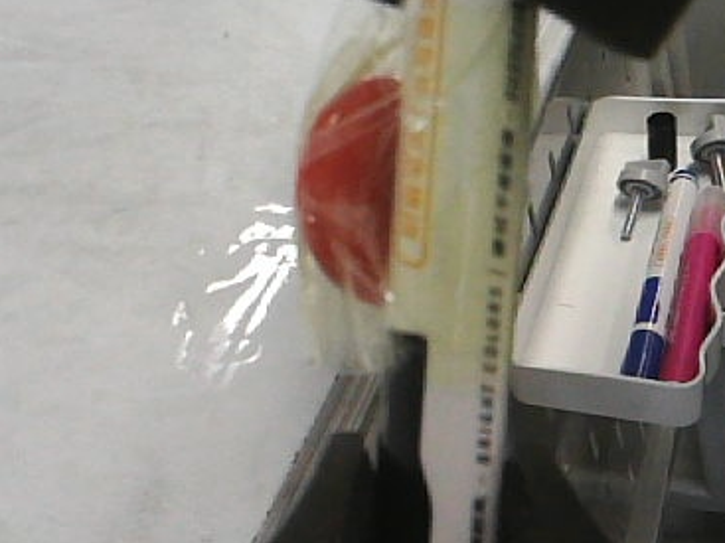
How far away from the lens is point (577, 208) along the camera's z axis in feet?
1.67

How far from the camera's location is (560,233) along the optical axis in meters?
0.49

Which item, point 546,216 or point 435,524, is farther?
point 546,216

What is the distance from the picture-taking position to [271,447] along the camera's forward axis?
214 millimetres

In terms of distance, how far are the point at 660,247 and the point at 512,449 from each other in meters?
0.38

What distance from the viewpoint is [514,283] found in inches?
4.14

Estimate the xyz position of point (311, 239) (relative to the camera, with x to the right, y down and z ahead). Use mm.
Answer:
(-6, -4, 119)

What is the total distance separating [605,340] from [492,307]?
350 mm

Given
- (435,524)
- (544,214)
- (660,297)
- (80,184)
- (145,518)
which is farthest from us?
(544,214)

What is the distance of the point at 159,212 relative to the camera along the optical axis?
22.9cm

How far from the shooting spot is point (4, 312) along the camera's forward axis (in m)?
0.20

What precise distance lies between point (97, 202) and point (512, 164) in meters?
0.14

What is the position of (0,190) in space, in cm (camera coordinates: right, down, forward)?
(-7.6, -1.7, 21.4)

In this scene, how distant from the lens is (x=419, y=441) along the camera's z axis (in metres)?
0.10

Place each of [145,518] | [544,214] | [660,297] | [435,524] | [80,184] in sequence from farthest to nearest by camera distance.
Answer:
[544,214]
[660,297]
[80,184]
[145,518]
[435,524]

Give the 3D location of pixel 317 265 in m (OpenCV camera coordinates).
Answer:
(-0.005, -0.001, 0.119)

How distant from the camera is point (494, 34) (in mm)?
102

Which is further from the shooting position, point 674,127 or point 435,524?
point 674,127

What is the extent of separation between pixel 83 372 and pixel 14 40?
8.3 cm

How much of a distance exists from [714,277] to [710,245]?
2.1 centimetres

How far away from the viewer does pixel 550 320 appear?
45.7 cm

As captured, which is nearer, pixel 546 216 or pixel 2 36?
pixel 2 36

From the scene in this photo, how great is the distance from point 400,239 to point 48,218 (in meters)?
0.13
